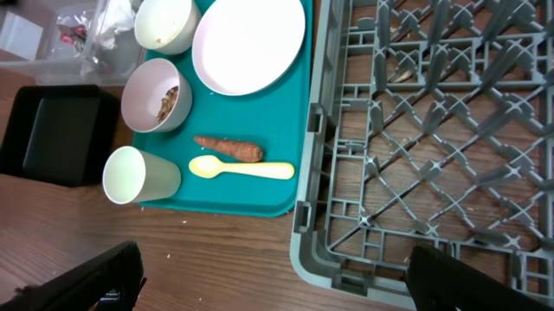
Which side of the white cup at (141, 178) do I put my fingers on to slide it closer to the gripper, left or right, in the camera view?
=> Left
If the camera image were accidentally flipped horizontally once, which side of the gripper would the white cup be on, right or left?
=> Right
